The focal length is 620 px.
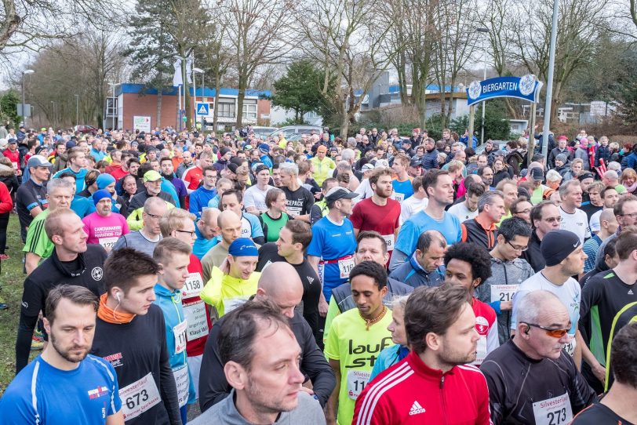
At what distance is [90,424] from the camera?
327 cm

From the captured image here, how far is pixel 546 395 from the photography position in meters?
3.48

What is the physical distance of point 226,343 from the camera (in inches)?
96.1

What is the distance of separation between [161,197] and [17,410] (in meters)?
5.74

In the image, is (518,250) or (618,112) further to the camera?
(618,112)

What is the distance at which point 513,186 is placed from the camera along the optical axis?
26.1 feet

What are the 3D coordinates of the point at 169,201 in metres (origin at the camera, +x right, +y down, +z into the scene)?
(-2.07, -0.15, 8.69)

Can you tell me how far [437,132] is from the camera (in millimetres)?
38719

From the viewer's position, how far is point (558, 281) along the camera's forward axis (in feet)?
15.3

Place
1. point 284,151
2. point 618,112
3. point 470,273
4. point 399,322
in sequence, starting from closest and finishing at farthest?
1. point 399,322
2. point 470,273
3. point 284,151
4. point 618,112

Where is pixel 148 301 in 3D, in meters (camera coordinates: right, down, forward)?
(-1.03, 0.54, 3.78)

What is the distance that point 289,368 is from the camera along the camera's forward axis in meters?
2.36

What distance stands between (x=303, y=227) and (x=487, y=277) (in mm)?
1800

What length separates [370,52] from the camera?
3362 centimetres

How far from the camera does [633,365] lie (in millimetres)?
2717

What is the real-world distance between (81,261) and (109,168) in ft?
22.8

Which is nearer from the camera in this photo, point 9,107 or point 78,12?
point 78,12

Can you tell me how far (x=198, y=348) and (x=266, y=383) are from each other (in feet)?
9.83

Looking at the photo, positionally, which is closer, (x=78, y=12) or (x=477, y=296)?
(x=477, y=296)

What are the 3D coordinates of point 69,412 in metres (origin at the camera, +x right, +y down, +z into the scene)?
(-1.27, 1.02, 3.17)

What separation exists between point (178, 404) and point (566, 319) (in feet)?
8.47

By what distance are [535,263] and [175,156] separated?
11.4 m

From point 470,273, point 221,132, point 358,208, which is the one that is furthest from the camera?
point 221,132
